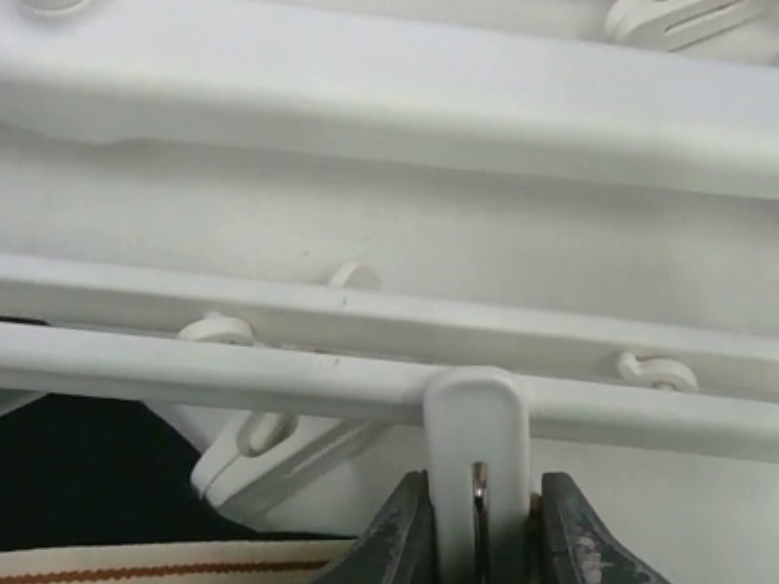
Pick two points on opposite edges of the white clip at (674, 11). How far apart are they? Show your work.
Actual span: about 3.3 cm
Edges: (615, 4), (750, 21)
Apparent span = sqrt((750 - 615)^2 + (21 - 4)^2) = 136 px
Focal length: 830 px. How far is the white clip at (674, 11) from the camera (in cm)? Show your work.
Depth = focal length * actual span / apparent span = 830 * 3.3 / 136 = 20.1 cm
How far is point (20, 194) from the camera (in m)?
0.166
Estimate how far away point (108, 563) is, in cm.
12.5
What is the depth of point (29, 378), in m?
0.124
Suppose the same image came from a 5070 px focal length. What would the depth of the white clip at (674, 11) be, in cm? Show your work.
Depth = focal length * actual span / apparent span = 5070 * 3.3 / 136 = 123.0 cm
